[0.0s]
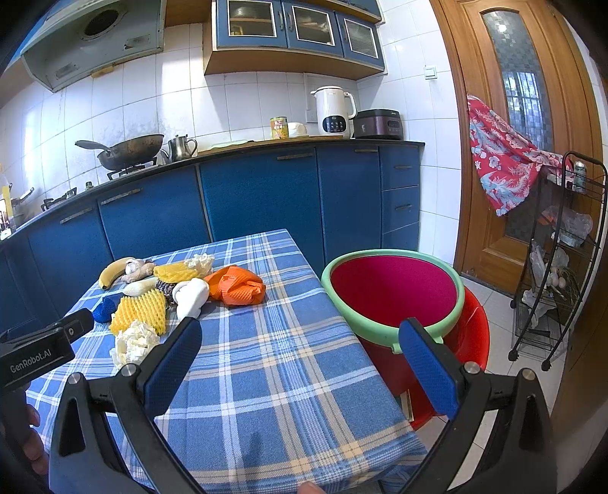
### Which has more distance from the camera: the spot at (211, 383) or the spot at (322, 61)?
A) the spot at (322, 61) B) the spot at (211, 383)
A

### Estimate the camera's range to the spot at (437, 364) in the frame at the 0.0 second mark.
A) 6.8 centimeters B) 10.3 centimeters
A

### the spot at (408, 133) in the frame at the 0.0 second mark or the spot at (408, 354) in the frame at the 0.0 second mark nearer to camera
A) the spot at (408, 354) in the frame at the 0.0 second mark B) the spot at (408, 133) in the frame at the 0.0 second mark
A

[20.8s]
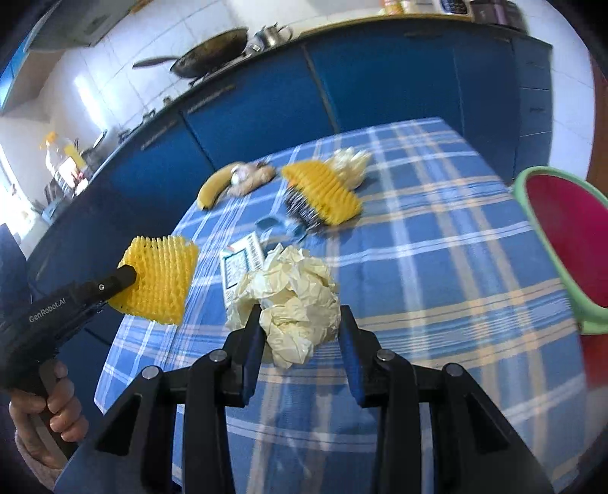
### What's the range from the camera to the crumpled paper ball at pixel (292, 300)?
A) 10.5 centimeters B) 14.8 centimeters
A

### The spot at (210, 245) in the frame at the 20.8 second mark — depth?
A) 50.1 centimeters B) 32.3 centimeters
B

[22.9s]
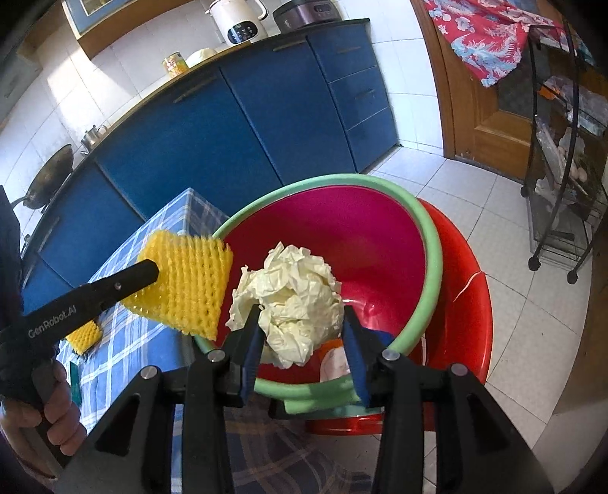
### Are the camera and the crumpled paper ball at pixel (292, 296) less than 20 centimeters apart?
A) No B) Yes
B

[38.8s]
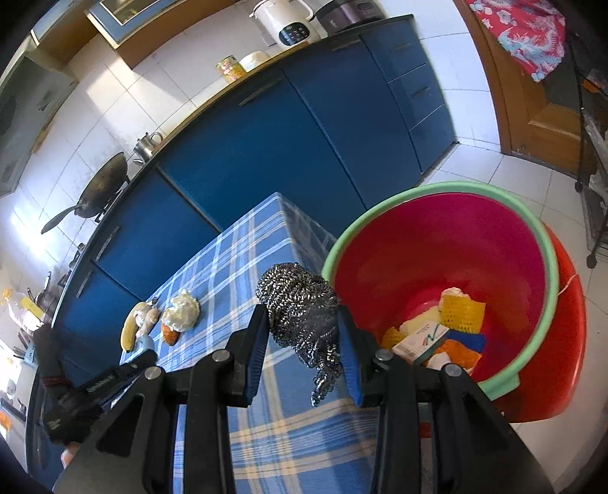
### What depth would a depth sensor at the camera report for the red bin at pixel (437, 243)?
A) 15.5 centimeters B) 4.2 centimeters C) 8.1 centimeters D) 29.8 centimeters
D

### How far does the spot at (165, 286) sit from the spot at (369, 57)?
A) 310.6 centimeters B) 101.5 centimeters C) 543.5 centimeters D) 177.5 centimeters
B

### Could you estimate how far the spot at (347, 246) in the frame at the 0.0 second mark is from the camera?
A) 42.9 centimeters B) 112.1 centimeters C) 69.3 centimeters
B

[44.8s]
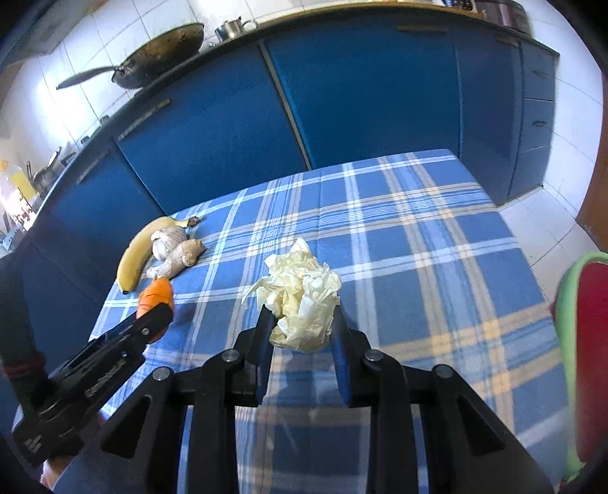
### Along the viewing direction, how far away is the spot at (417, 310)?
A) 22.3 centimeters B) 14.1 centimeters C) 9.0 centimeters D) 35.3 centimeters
B

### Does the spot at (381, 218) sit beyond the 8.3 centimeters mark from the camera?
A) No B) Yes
B

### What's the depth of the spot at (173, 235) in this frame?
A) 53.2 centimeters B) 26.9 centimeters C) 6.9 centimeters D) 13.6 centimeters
B

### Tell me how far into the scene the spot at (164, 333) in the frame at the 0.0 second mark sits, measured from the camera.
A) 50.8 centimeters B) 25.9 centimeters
B

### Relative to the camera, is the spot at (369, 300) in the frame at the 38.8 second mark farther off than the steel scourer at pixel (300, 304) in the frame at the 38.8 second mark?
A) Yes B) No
A

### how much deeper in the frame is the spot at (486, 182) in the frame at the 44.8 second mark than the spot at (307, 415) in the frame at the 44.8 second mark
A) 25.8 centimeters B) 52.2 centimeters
B

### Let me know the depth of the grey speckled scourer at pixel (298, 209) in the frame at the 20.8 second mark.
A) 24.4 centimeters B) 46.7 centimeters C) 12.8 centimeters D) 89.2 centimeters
A

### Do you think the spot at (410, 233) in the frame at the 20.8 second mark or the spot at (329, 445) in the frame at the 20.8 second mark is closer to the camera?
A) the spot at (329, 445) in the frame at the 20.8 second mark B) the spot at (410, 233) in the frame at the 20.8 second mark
A

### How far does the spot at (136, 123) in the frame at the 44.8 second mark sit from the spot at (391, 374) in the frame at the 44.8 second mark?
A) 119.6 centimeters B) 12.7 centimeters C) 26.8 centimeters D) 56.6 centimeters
D

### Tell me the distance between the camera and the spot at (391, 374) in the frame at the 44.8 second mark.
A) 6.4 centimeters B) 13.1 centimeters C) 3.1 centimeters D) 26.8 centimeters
A

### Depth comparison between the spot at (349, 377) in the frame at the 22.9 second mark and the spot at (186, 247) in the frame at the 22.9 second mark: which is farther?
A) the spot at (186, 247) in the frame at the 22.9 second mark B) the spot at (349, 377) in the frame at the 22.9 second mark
A

